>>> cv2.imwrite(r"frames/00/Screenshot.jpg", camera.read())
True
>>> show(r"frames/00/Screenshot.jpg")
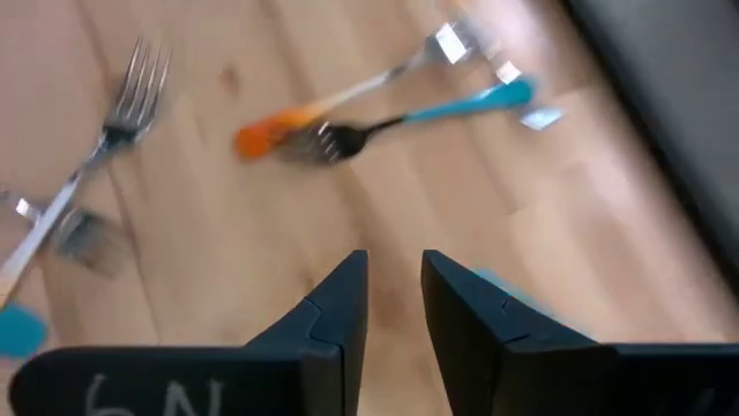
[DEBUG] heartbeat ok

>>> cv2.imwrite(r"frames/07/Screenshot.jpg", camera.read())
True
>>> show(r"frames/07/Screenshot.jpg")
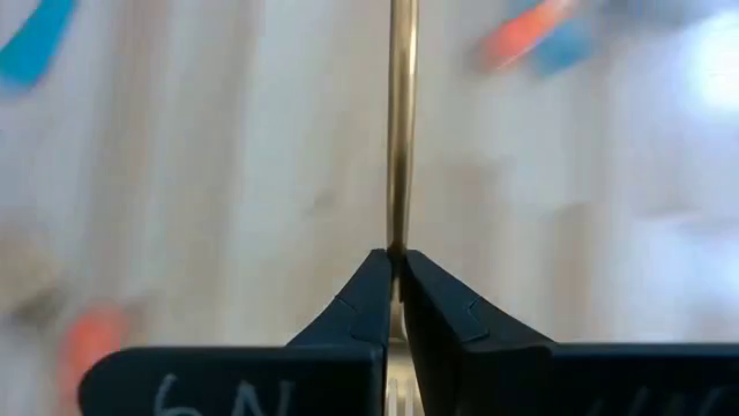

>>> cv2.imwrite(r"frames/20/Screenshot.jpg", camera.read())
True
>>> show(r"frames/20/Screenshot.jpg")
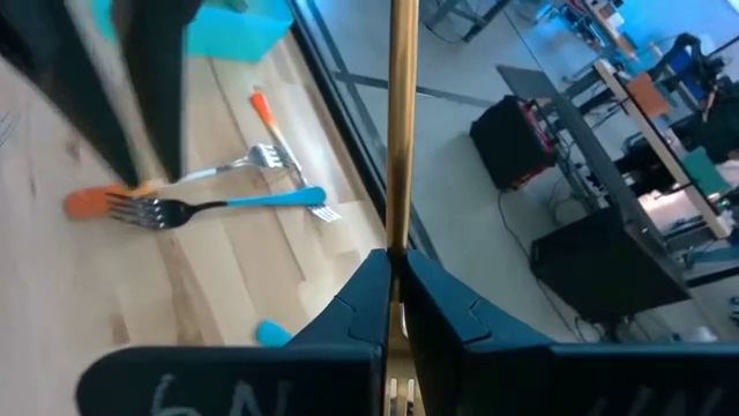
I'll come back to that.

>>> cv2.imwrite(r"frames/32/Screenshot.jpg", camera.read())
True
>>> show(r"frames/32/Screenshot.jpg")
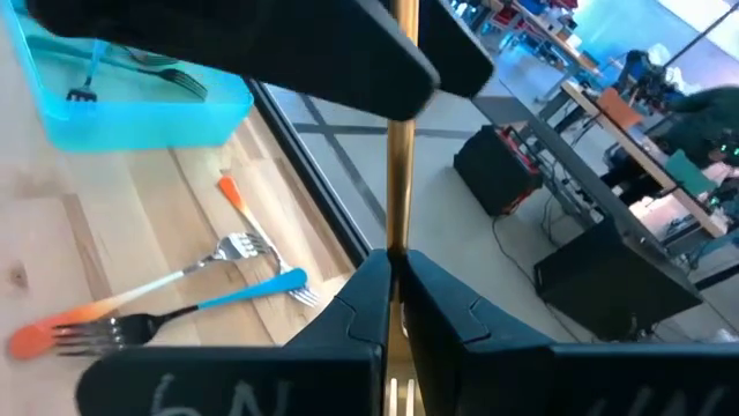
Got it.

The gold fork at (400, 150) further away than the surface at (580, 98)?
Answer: nope
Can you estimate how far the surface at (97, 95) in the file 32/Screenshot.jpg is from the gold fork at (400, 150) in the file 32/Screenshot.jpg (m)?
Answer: ~0.422 m
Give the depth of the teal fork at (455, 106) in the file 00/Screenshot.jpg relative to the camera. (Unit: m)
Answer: ~0.267 m
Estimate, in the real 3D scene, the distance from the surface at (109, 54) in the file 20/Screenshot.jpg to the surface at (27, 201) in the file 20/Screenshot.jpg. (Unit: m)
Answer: ~0.166 m
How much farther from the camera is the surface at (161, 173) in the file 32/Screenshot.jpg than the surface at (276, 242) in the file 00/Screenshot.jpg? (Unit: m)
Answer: 0.150 m
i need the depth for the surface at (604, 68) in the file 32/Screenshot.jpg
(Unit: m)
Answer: ~4.732 m
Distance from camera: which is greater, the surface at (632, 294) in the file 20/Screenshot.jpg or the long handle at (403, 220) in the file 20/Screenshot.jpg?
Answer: the surface at (632, 294) in the file 20/Screenshot.jpg
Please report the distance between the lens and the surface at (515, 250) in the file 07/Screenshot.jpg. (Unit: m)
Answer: ~0.192 m
